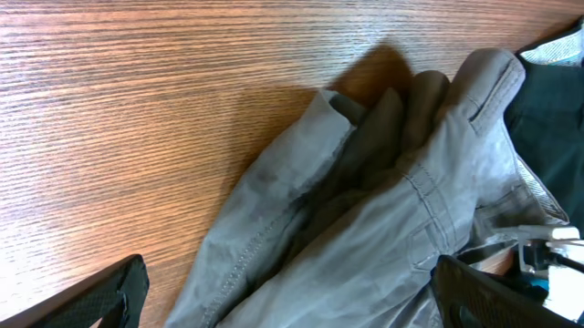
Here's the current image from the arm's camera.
(1) The surface at <224, 262> — depth (millimetres)?
Solution: The distance from the camera to the surface at <224, 262> is 194 mm.
(2) The surface at <115, 78> — depth (millimetres)?
Solution: The distance from the camera to the surface at <115, 78> is 137 mm.
(3) The surface at <183, 176> — depth (millimetres)?
Solution: The distance from the camera to the surface at <183, 176> is 169 mm.
(4) The surface at <458, 300> — depth (millimetres)?
Solution: The distance from the camera to the surface at <458, 300> is 81 mm.
(5) The surface at <501, 56> — depth (millimetres)?
Solution: The distance from the camera to the surface at <501, 56> is 165 mm.
(6) The surface at <164, 138> — depth (millimetres)?
Solution: The distance from the camera to the surface at <164, 138> is 156 mm.
